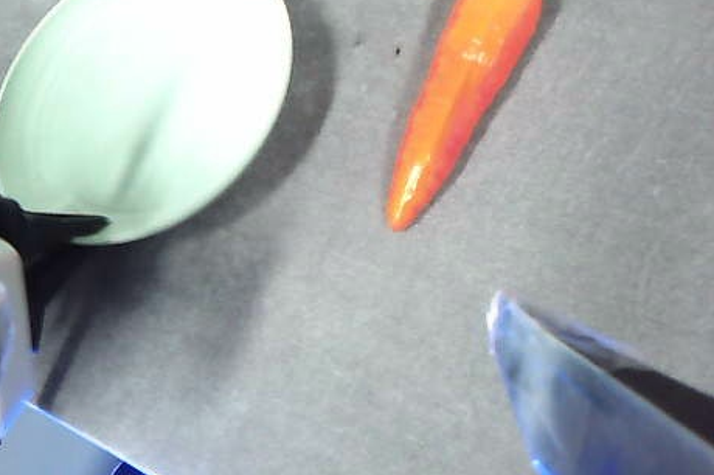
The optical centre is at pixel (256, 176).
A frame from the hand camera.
Give me the position of the carrot, taking the gripper's closed fingertip point as the reference, in centimetres along the camera axes (x right, y down, z forward).
(11.4, -10.1, 20.3)
